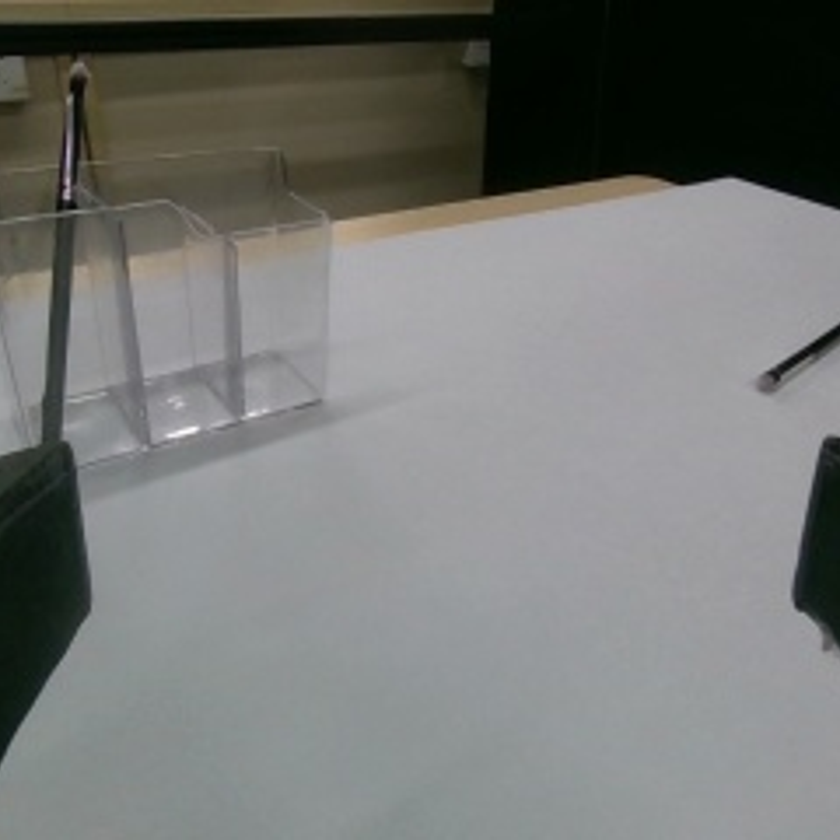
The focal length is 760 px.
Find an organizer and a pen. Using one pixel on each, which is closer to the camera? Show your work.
Organizer: pixel (201, 239), depth: about 27.6 cm
Pen: pixel (831, 341), depth: about 41.3 cm
Compare the depths: 27.6 < 41.3
Answer: organizer
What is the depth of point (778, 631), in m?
0.241
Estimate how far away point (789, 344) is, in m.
0.418
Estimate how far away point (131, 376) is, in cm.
28.7
